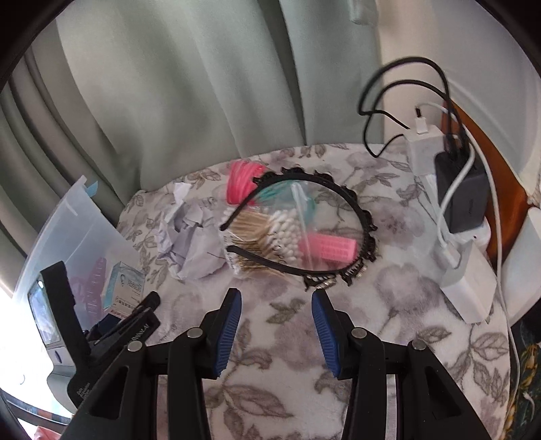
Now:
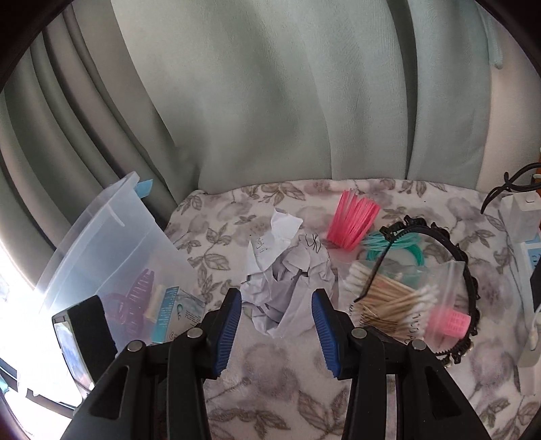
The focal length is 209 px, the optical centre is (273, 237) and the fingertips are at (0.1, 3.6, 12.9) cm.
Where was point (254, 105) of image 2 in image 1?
[171, 108]
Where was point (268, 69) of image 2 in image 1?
[178, 77]
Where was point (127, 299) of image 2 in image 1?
[88, 284]
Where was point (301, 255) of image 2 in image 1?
[196, 212]
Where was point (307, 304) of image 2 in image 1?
[203, 248]
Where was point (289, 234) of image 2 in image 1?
[182, 195]
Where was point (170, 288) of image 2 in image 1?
[115, 264]
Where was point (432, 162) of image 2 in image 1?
[326, 125]
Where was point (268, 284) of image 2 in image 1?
[167, 232]
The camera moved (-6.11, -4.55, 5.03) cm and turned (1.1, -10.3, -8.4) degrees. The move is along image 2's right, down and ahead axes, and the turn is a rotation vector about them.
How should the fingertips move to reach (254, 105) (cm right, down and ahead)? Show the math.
Match in image 1: (171, 108)
Lens distortion: too large to triangulate
Depth by eye ≈ 23.5 cm
Right of the camera ≈ -2.6 cm
Down from the camera ≈ -17.4 cm
From the fingertips = (right, down, depth) − fingertips = (-2.6, -17.4, 23.5) − (0.1, 3.6, 12.9) = (-2.7, -21.0, 10.6) cm
Would the fingertips close on that exact spot? no
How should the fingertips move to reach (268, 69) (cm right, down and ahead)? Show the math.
Match in image 1: (178, 77)
Lens distortion: too large to triangulate
Depth by eye ≈ 19.4 cm
Right of the camera ≈ -0.6 cm
Down from the camera ≈ -20.4 cm
From the fingertips = (right, down, depth) − fingertips = (-0.6, -20.4, 19.4) − (0.1, 3.6, 12.9) = (-0.7, -24.0, 6.5) cm
Would the fingertips close on that exact spot? no
